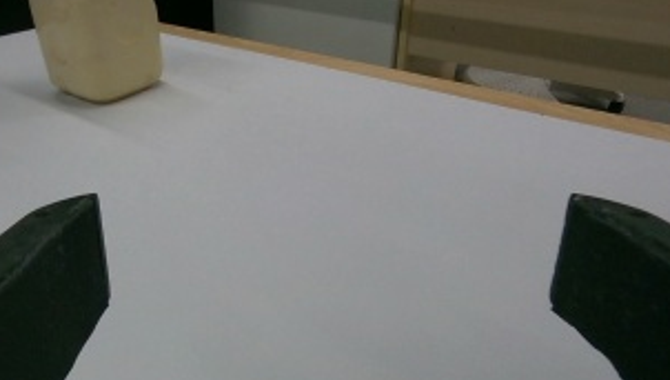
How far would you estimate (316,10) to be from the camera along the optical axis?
1589mm

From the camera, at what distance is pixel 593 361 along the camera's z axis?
19.3 centimetres

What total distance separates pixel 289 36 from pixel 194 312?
1616mm

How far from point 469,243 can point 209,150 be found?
0.179 metres

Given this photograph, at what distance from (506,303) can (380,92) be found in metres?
0.254

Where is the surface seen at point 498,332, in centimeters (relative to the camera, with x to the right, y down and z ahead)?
(6.5, 5.7, 20.2)

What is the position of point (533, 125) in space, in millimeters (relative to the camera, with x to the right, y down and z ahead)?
(148, -49, 379)

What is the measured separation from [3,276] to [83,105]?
37.5 cm

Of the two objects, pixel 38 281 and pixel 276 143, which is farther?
pixel 276 143

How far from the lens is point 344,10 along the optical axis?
153.4 cm

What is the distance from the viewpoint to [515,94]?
0.484 meters

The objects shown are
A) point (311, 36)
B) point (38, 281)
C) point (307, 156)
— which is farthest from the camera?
point (311, 36)

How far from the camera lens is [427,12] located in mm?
1424

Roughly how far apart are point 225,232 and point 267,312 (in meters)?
0.062

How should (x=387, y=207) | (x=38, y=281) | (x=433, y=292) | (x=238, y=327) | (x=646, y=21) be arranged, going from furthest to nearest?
(x=646, y=21)
(x=387, y=207)
(x=433, y=292)
(x=238, y=327)
(x=38, y=281)

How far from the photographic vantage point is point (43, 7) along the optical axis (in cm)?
35.5

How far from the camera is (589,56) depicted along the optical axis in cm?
127.9

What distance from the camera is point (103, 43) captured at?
36.0 centimetres

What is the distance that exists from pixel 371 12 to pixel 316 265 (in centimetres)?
138.8

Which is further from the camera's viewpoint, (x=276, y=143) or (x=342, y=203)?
(x=276, y=143)

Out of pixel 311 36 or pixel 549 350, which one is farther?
pixel 311 36

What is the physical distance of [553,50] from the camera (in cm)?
131.5

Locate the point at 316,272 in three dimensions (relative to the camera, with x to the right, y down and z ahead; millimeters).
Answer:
(-9, 38, 227)
